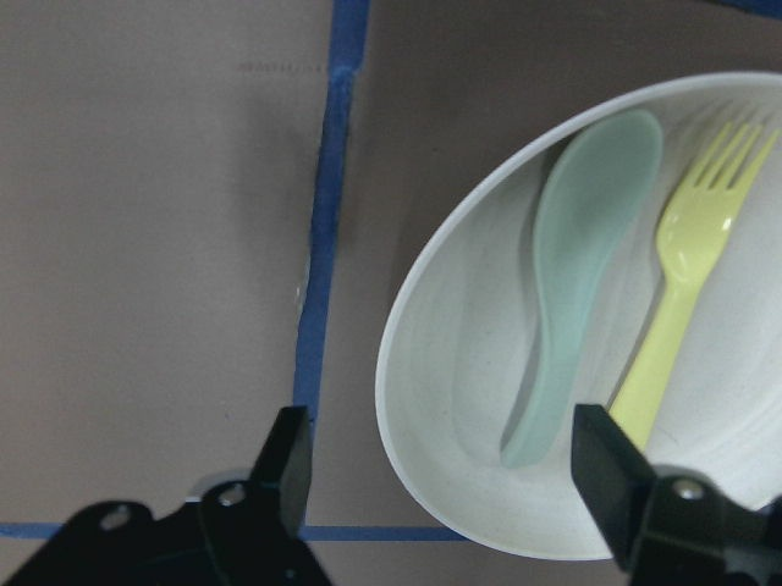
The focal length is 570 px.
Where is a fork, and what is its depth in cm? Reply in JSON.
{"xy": [701, 210], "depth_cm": 19.0}
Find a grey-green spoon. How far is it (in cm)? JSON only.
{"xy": [599, 183], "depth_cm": 19.1}
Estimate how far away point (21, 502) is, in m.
0.229
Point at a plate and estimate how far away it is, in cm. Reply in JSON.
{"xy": [460, 336], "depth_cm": 21.6}
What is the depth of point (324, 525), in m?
0.256
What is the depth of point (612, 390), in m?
0.240
